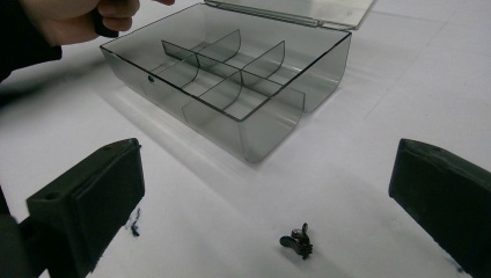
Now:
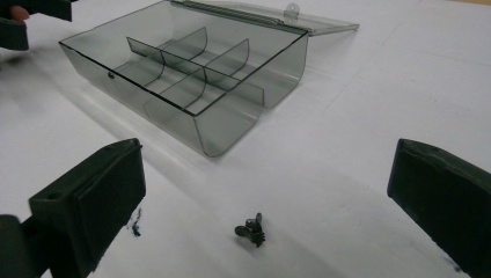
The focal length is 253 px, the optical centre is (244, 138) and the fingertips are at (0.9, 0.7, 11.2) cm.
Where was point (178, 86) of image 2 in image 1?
[215, 89]
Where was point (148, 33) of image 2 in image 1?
[182, 35]
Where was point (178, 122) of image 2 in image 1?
[220, 126]
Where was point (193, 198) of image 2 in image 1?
[234, 205]
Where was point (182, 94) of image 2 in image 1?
[218, 97]
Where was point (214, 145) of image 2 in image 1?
[254, 150]
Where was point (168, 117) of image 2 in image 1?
[205, 120]
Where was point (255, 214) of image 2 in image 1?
[301, 224]
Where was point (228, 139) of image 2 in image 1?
[268, 145]
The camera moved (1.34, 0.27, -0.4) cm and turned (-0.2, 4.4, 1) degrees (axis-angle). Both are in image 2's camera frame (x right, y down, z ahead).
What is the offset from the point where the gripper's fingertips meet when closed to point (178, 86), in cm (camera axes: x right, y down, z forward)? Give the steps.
In image 1: (215, 89)
Lens distortion: small
Without the rotation = (215, 89) rotated by (0.2, -4.4, -1) degrees = (194, 88)
Shift in x = 194 − 178 = 16 px
Pixels from centre = 194 − 244 = -50 px
Depth = (focal length × move right − pixels from centre × move ahead) ÷ shift = (253 × 1.34 − (-50) × (-0.4)) ÷ 16 = (339.02 − 20) ÷ 16 = 319.02 ÷ 16 = 19.9 cm
Right of the camera = (x − centre x) × depth ÷ focal length = (178 − 244) × 19.9 ÷ 253 = -5.2 cm
Down from the camera = (y − centre y) × depth ÷ focal length = (86 − 138) × 19.9 ÷ 253 = -4.1 cm
Offset = (right, down, depth) − fingertips = (-5.2, -4.1, 19.9) − (0.9, 0.7, 11.2) = (-6.1, -4.8, 8.7) cm
If I closed now, would that point be between the fingertips? no
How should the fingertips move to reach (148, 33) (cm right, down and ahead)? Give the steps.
In image 1: (182, 35)
Lens distortion: small
Without the rotation = (182, 35) rotated by (0.2, -4.4, -1) degrees = (159, 33)
Shift in x = 159 − 148 = 11 px
Pixels from centre = 159 − 244 = -85 px
Depth = (focal length × move right − pixels from centre × move ahead) ÷ shift = (253 × 1.34 − (-85) × (-0.4)) ÷ 11 = (339.02 − 34) ÷ 11 = 305.02 ÷ 11 = 27.7 cm
Right of the camera ≈ -10.6 cm
Down from the camera ≈ -11.7 cm
Offset = (right, down, depth) − fingertips = (-10.6, -11.7, 27.7) − (0.9, 0.7, 11.2) = (-11.5, -12.4, 16.5) cm
If I closed now, would that point be between the fingertips? no
